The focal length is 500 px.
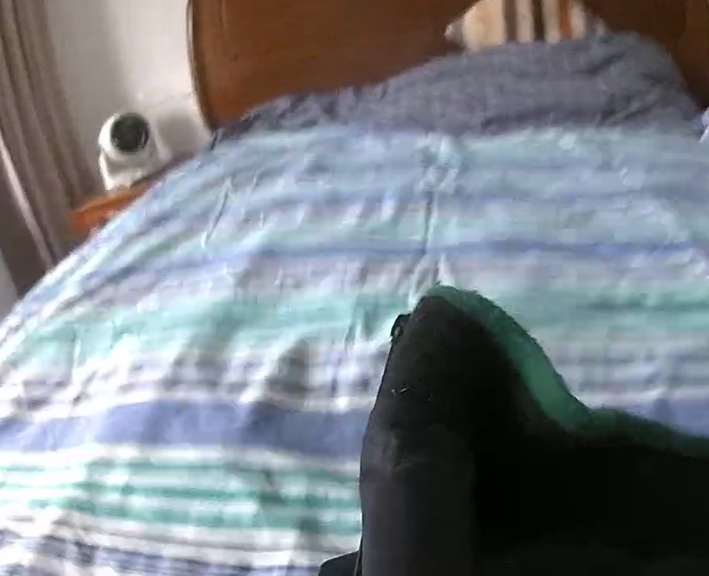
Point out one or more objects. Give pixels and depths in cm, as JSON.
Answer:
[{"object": "bed", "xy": [179, 339], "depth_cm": 47.6}, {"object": "wooden headboard", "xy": [340, 16], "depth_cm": 141.9}, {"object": "striped pillow", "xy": [525, 8], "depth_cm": 125.6}, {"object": "bluish-grey duvet", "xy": [500, 89], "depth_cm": 119.7}]

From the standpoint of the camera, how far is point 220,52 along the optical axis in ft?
4.956

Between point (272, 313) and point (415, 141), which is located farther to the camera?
point (415, 141)

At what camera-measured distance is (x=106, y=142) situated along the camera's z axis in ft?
5.323

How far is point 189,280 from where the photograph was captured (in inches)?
23.51

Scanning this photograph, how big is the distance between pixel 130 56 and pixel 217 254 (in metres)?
1.471

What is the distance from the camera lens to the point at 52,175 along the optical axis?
1.776 metres

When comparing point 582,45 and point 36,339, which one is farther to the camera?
point 582,45

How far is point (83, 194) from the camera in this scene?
6.134ft

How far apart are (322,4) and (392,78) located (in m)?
0.352

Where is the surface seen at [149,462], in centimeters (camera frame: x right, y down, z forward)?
(-15.1, 11.7, 32.2)

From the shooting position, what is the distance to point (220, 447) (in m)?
0.329

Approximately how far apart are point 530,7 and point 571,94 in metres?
0.361

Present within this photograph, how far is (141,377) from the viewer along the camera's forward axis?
0.422m

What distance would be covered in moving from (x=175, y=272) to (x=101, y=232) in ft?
1.104

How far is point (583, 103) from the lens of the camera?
3.650 feet

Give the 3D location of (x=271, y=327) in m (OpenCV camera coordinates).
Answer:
(-0.080, 0.036, 0.474)

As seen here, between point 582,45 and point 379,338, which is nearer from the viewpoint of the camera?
point 379,338
